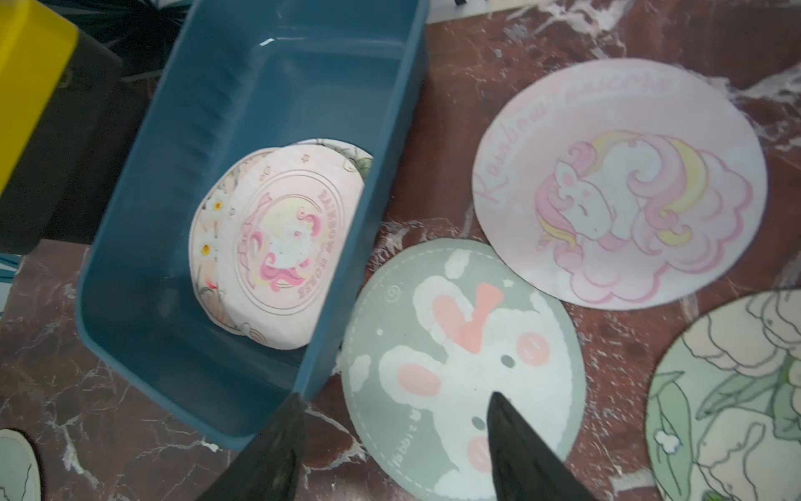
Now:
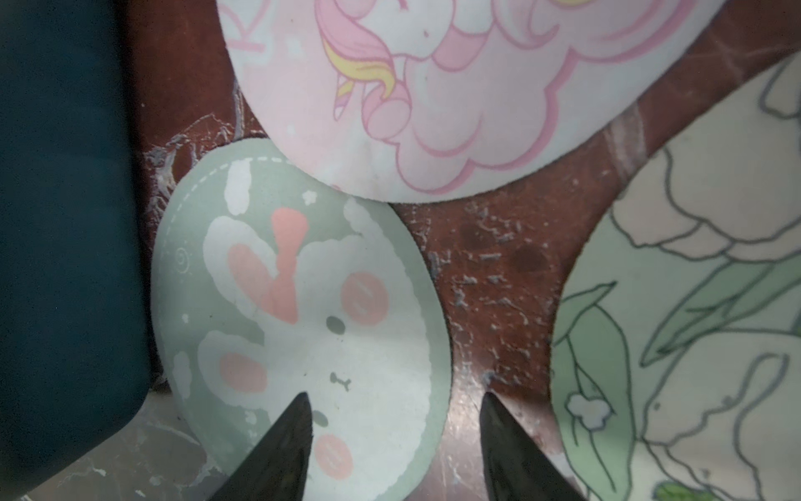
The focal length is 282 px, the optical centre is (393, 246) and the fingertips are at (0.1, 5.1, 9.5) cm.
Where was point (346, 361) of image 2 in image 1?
[510, 385]
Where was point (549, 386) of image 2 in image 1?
[645, 423]
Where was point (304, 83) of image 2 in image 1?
[520, 227]
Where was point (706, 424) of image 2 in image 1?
[729, 457]
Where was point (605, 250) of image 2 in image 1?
[679, 354]
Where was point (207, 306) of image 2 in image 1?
[404, 328]
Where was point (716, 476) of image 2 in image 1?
[735, 489]
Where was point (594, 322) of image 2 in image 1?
[672, 390]
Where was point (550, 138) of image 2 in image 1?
[654, 295]
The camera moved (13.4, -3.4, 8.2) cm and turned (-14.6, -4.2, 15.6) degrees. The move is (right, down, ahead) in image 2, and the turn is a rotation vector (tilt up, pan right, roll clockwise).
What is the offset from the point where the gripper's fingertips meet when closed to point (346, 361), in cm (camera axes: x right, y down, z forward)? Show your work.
Match in image 1: (510, 385)
Lens distortion: small
Without the rotation = (510, 385) rotated by (14.6, 4.2, -15.6) degrees = (548, 272)
Disparity in x = 548 - 346 = 202 px
Pixels from centre = 548 - 393 = 155 px
Depth = (focal length × move right - pixels from centre × move ahead) / disparity = (282 × 13.4 - 155 × 8.2) / 202 = (3778.8 - 1271) / 202 = 2507.8 / 202 = 12.4 cm
Right of the camera ≈ -2.1 cm
Down from the camera ≈ 4.7 cm
From the fingertips = (right, down, depth) - fingertips = (-2.1, 4.7, 12.4) - (0.1, 5.1, 9.5) = (-2.2, -0.4, 2.9) cm
Between the fingers? no
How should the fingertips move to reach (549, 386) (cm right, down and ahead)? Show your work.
Match in image 1: (645, 423)
Lens distortion: small
Without the rotation = (645, 423) rotated by (14.6, 4.2, -15.6) degrees = (688, 273)
Disparity in x = 688 - 549 = 139 px
Pixels from centre = 688 - 393 = 295 px
Depth = (focal length × move right - pixels from centre × move ahead) / disparity = (282 × 13.4 - 295 × 8.2) / 139 = (3778.8 - 2419) / 139 = 1359.8 / 139 = 9.8 cm
Right of the camera ≈ 5.5 cm
Down from the camera ≈ 4.6 cm
From the fingertips = (right, down, depth) - fingertips = (5.5, 4.6, 9.8) - (0.1, 5.1, 9.5) = (5.4, -0.5, 0.3) cm
Between the fingers? no
